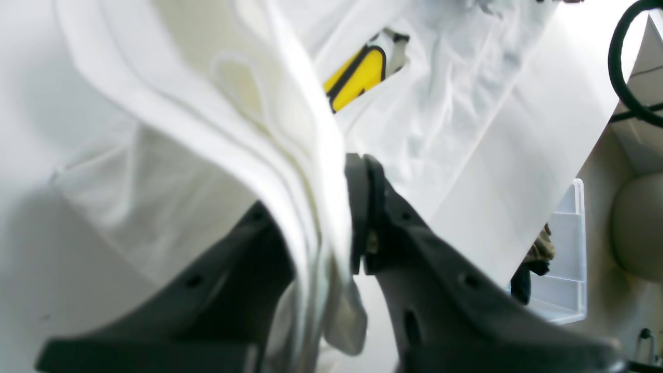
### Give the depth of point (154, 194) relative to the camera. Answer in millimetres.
158

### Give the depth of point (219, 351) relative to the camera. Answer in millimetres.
39

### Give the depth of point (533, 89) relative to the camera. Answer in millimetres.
274

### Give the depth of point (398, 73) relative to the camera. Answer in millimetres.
216

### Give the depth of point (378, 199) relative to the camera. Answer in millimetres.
96

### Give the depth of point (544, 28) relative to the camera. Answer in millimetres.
280

